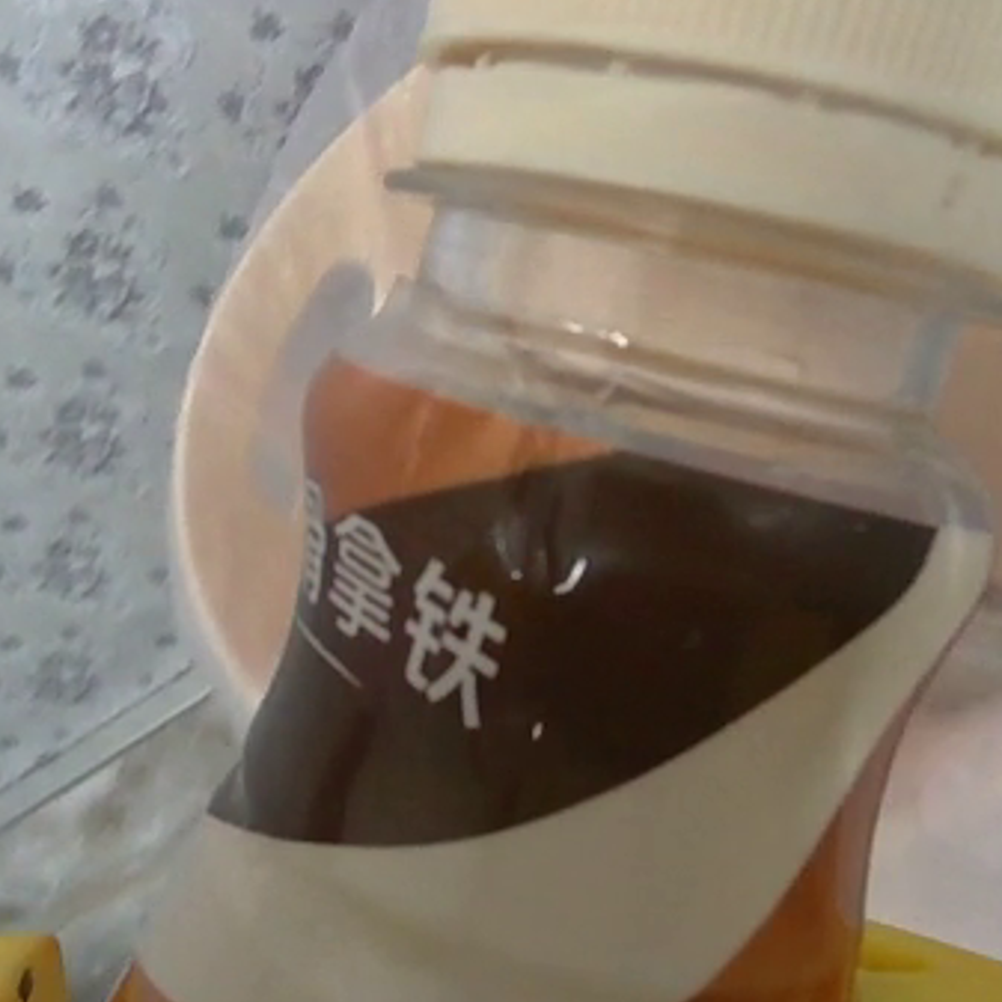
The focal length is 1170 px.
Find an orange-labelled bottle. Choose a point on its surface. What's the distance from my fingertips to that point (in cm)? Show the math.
Where the fingertips would meet: at (385, 973), depth ≈ 9.3 cm
Orange-labelled bottle: at (498, 955), depth ≈ 6.2 cm
Forward = object depth - fingertip depth = 6.2 - 9.3 = -3.1 cm
Right of the fingertips ≈ 0.6 cm
Down from the fingertips ≈ -1.3 cm
Straight-line distance = sqrt(forward^2 + right^2 + down^2) = sqrt((-3.1)^2 + 0.6^2 + (-1.3)^2) = 3.4 cm
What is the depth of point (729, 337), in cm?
7.0
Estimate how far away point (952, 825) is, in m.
0.182
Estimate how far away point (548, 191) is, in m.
0.072
